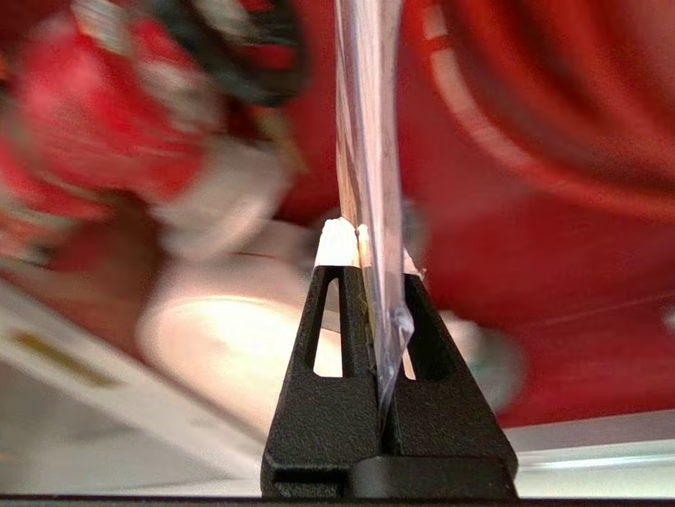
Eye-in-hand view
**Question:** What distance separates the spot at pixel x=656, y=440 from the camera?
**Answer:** 351 mm

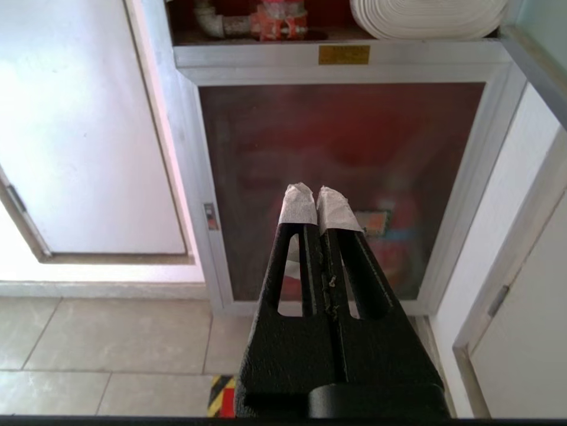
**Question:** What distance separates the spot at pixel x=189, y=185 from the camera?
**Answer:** 899 mm

